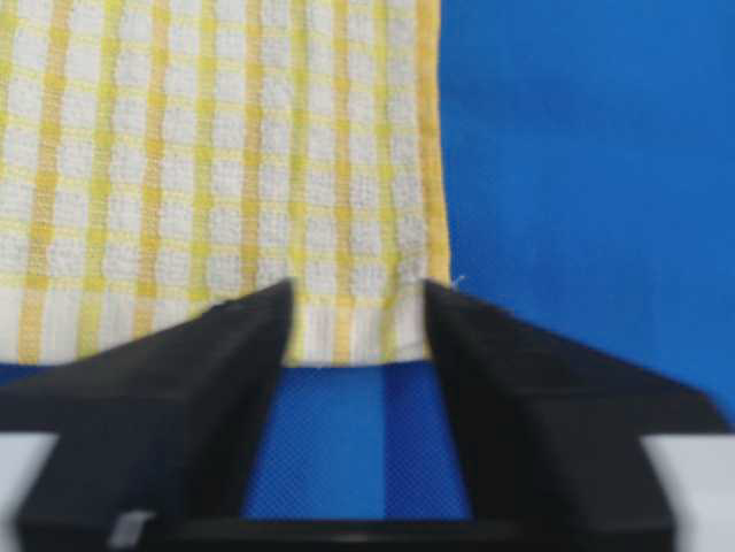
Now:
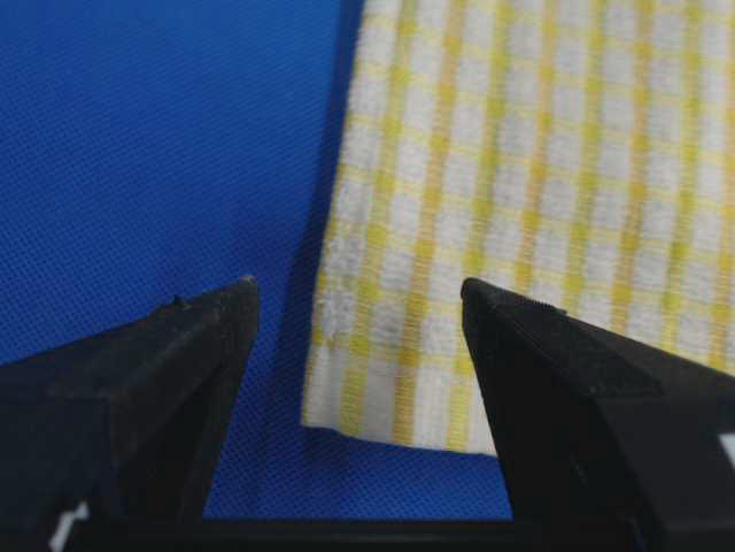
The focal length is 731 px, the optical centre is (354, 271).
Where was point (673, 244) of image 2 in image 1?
[292, 157]
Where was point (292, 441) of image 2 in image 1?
out of view
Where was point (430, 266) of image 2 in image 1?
[52, 194]
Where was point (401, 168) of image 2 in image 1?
[16, 107]
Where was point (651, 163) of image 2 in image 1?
[266, 88]
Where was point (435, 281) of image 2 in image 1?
[59, 208]
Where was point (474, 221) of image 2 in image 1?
[96, 150]
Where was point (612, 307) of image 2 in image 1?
[243, 219]
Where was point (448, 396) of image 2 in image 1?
[80, 314]
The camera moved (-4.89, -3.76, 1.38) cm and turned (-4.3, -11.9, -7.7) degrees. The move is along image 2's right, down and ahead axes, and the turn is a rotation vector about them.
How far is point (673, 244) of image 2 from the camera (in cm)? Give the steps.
Same point in image 1: (292, 157)
Lens distortion: small
Corrected for the turn = (292, 157) rotated by (4.3, 11.9, 7.7) degrees = (464, 102)
Shift in x = 464 − 673 = -209 px
Pixels from centre = 464 − 354 = 110 px
Depth = (focal length × move right − pixels from centre × move ahead) ÷ shift = (731 × (-4.89) − 110 × 1.38) ÷ (-209) = (-3574.59 − 151.8) ÷ (-209) = -3726.39 ÷ (-209) = 17.8 cm
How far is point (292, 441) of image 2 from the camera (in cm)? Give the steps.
Same point in image 1: out of view, so can't triangulate
Depth by eye ≈ 17.4 cm
